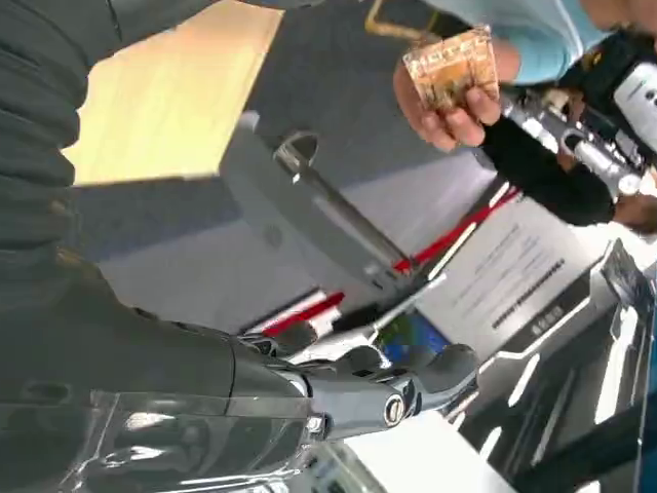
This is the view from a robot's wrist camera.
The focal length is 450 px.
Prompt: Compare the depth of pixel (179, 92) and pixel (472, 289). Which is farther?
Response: pixel (472, 289)

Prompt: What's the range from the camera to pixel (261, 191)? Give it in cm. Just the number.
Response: 161

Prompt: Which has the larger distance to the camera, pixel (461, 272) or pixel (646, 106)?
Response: pixel (461, 272)

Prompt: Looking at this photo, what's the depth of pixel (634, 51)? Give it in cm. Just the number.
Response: 146

